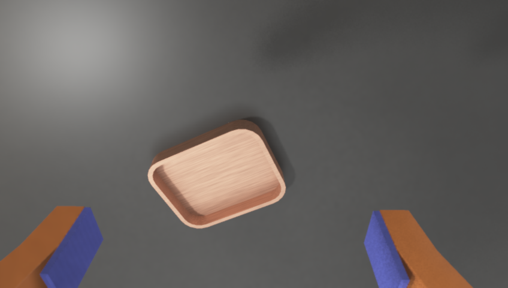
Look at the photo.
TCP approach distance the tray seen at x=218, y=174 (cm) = 11
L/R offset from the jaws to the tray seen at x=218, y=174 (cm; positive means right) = -2
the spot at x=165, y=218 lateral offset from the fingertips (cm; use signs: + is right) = -7
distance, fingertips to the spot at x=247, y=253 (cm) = 20
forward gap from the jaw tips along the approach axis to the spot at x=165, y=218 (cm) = 11
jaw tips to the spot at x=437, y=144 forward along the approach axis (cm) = 13
